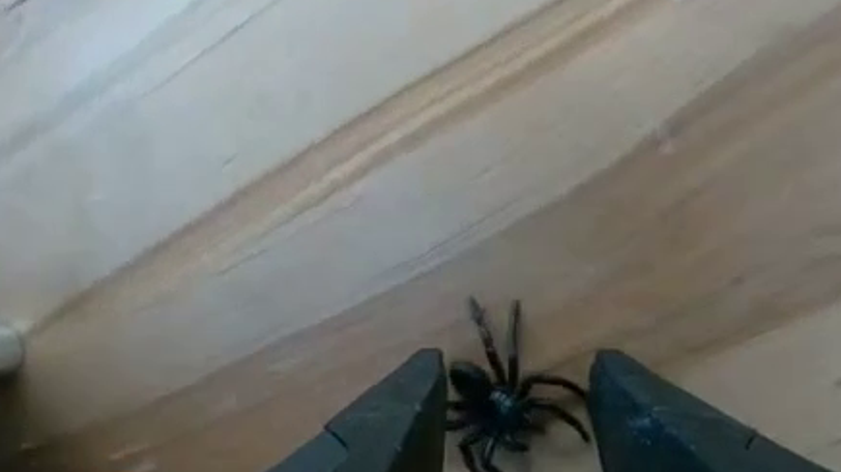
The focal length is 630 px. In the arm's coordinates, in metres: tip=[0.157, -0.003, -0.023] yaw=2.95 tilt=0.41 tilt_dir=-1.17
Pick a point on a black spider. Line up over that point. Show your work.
Black spider: pixel (505, 413)
Where the gripper would land: (531, 383)
Gap right in the picture ~ -0.003 m
Gap up in the picture ~ -0.004 m
Picture right, in the arm's axes = (cos(yaw), sin(yaw)) = (cos(2.95), sin(2.95)) = (-0.982, 0.190)
Picture up, in the arm's axes = (-sin(yaw), cos(yaw)) = (-0.190, -0.982)
Move = gap right * picture right + gap up * picture up = -0.003 * (-0.982, 0.190) + (-0.004) * (-0.190, -0.982) = (0.004, 0.003) m
Goal = tip + move = (0.157, -0.003) + (0.004, 0.003) = (0.161, 0.000) m
Length of the move = sqrt(0.004**2 + 0.003**2) = 0.005 m
Already lined up (within 0.02 m)? 0.005 < 0.02, so yes
